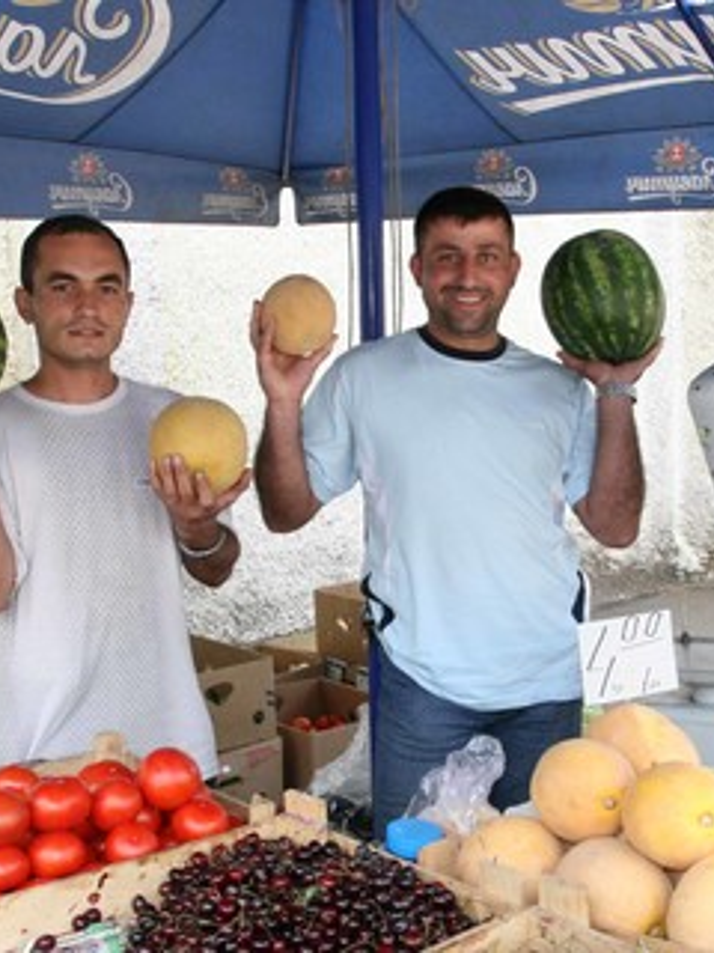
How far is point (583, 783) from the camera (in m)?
2.035
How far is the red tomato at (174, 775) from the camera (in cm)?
226.6
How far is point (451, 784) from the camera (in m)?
2.327
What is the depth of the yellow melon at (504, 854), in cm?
202.1
